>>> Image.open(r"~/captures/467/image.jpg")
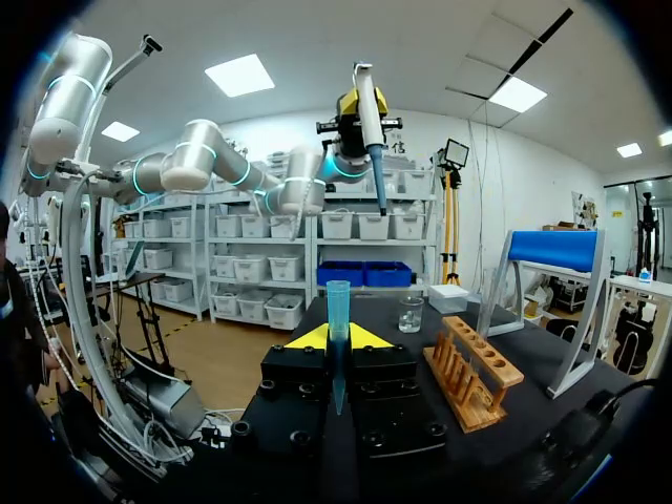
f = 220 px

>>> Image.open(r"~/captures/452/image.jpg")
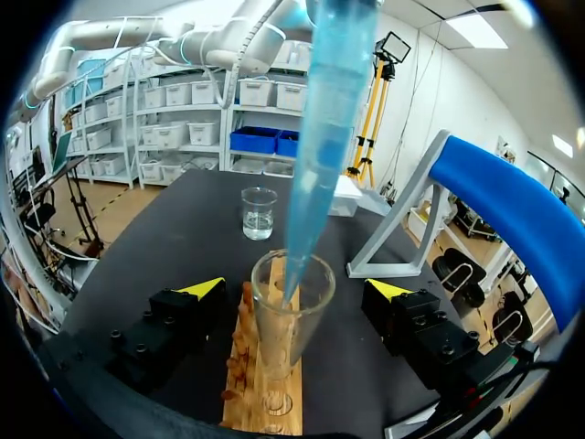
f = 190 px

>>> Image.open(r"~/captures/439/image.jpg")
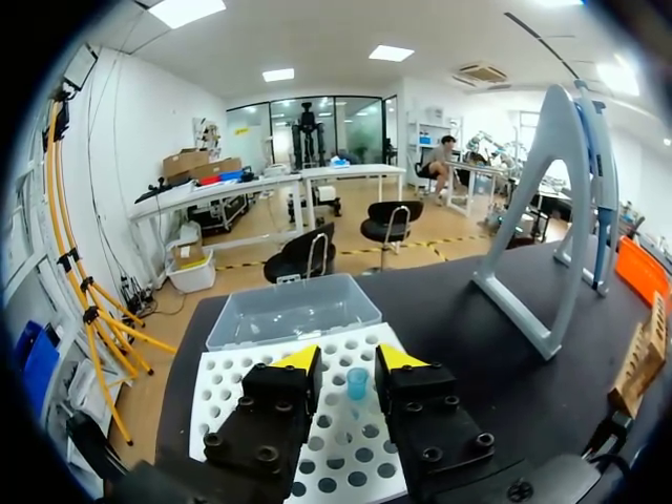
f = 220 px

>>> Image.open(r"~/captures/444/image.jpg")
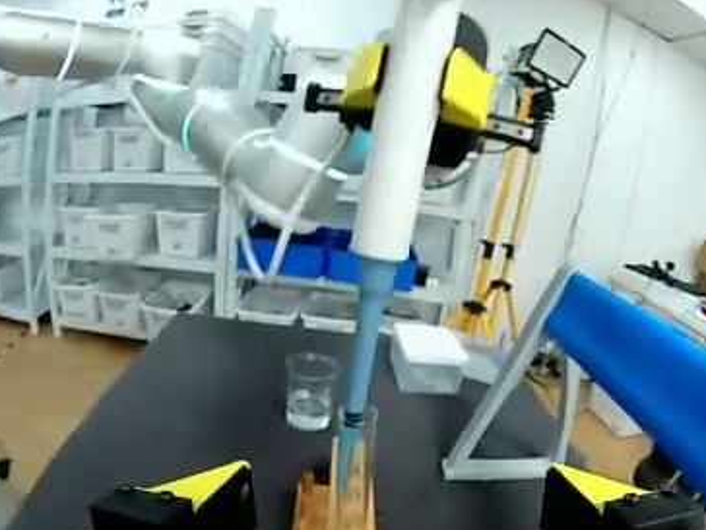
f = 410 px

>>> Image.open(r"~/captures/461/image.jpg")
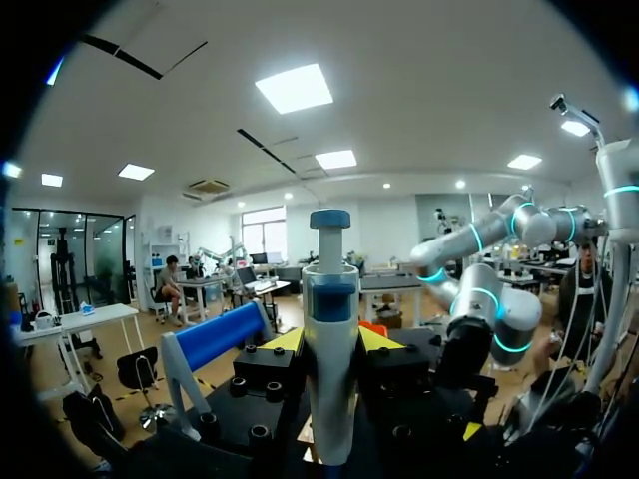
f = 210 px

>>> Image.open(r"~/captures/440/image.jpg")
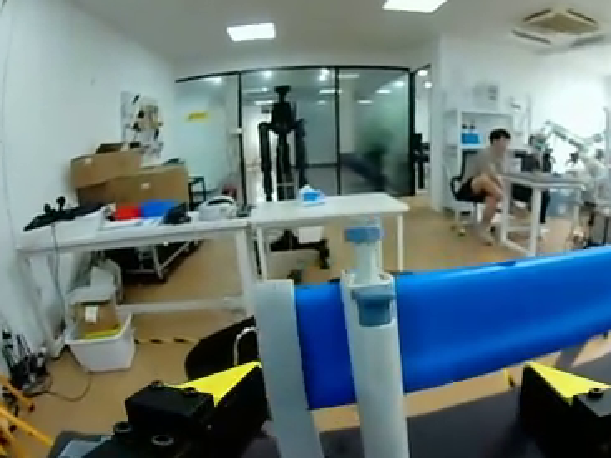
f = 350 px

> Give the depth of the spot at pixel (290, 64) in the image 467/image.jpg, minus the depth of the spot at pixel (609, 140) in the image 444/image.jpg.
-2.2ft.
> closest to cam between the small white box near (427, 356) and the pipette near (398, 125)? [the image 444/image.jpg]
The pipette.
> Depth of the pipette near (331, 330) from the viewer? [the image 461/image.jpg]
Roughly 0.3ft.
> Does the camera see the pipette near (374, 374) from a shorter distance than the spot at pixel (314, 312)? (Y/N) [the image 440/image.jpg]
Y.
